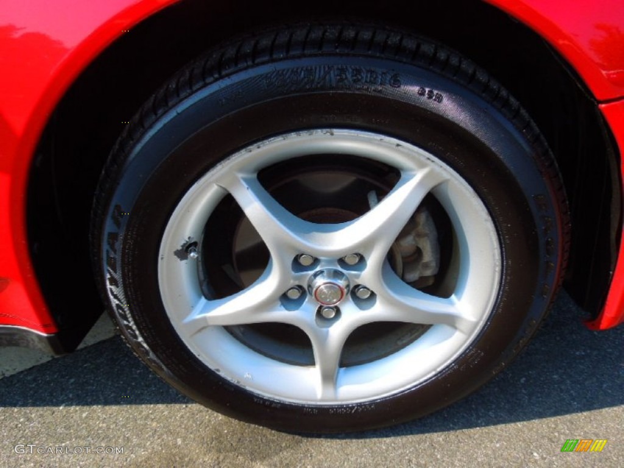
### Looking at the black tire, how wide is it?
57.5 cm.

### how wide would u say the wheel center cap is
5.4 cm.

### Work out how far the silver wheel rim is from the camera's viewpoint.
106.6 cm.

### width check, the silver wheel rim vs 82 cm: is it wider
No.

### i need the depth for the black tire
97.9 cm.

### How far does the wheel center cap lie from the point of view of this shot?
107.9 cm.

